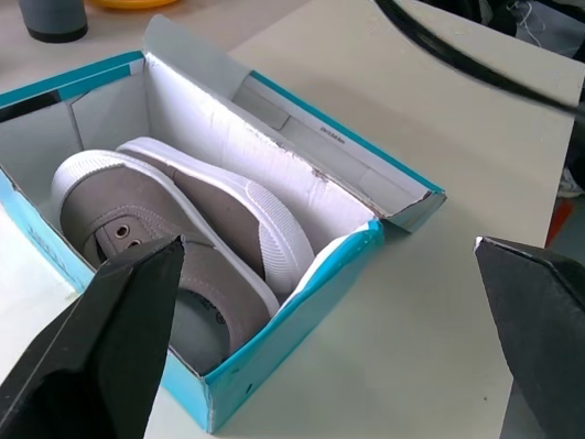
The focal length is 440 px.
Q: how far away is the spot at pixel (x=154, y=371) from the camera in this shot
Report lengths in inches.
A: 3.3 inches, roughly.
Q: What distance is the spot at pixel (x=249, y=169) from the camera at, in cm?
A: It's about 27.4 centimeters away.
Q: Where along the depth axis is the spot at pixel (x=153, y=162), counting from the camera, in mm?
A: That's 249 millimeters.
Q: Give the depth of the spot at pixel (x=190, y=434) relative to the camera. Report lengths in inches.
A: 8.2 inches from the camera.
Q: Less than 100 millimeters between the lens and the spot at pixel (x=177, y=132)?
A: Nope
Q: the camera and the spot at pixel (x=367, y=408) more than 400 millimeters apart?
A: Nope
